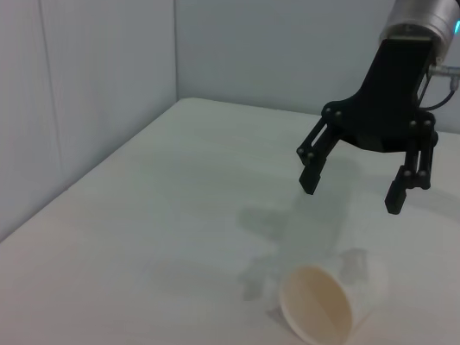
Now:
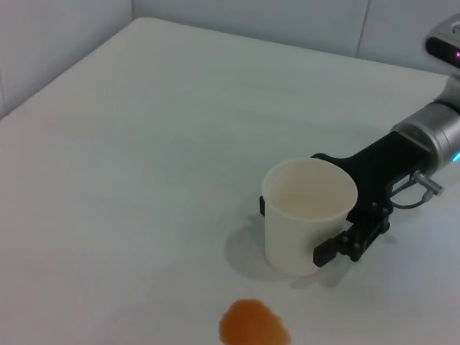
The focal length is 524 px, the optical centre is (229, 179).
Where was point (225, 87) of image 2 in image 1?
[263, 156]
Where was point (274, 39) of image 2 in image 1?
[309, 110]
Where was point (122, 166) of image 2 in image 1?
[168, 233]
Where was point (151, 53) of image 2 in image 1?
[194, 129]
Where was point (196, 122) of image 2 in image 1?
[236, 190]
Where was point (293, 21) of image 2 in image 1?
[325, 93]
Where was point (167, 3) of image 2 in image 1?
[208, 83]
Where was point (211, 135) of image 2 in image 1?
[251, 202]
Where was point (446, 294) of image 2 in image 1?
out of view
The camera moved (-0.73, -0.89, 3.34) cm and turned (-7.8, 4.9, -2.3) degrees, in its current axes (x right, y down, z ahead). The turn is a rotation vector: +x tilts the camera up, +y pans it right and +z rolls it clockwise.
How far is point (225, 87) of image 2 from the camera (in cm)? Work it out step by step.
Same point in image 1: (263, 156)
Lens distortion: small
Without the rotation = (263, 156) rotated by (7.8, -4.9, 2.3) degrees = (221, 84)
Disparity in x = 221 - 225 = -4 px, too small to triangulate
Estimated depth ≈ 71.6 cm
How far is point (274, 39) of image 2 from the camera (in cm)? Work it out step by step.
Same point in image 1: (309, 110)
Lens distortion: small
Without the rotation = (309, 110) rotated by (7.8, -4.9, 2.3) degrees = (269, 39)
Disparity in x = 269 - 274 = -5 px, too small to triangulate
Estimated depth ≈ 86.5 cm
